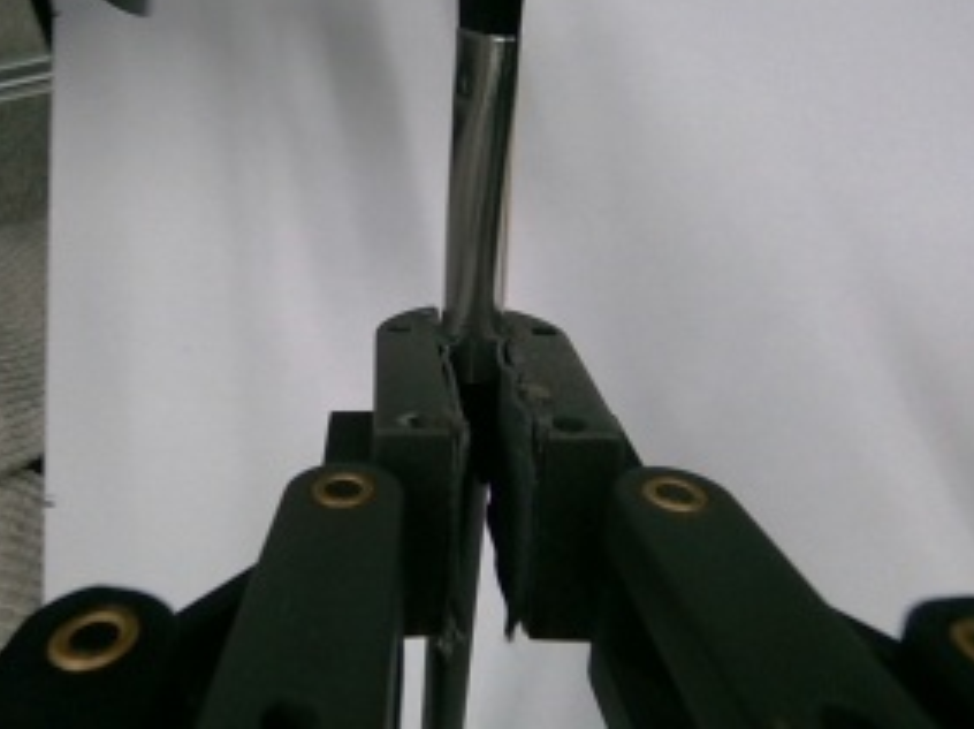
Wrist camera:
(1) Figure out the length of the brush handle at (485, 50).
Solution: Around 4.0 cm
(2) How far into the scene is the brush handle at (485, 50), counting from the camera?
Solution: Around 8.0 cm
